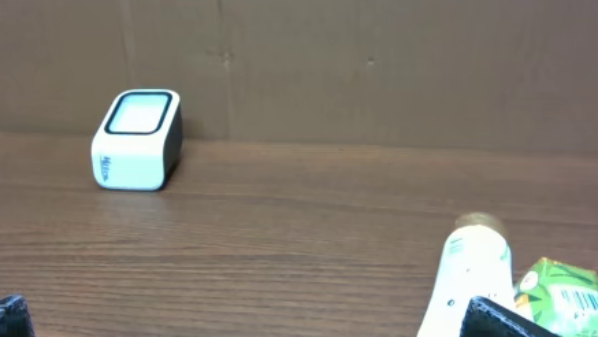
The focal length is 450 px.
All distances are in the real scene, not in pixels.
1. What's the as-the-crow-flies distance from point <507, 114> to point <58, 282>?
56.0 centimeters
2. What's the as-the-crow-flies distance from point <48, 186> to point <151, 229>?
17.9 centimeters
3. What's the as-the-crow-flies distance from point <322, 67> to point <502, 267>?
35.9 centimeters
4. What's the range from the camera to point <151, 229>?
44.7 centimeters
5. Is point <48, 186> in excess of 110 centimeters from the lens?
no
6. Give me the range from the camera to point <58, 282>.
37.0 centimeters
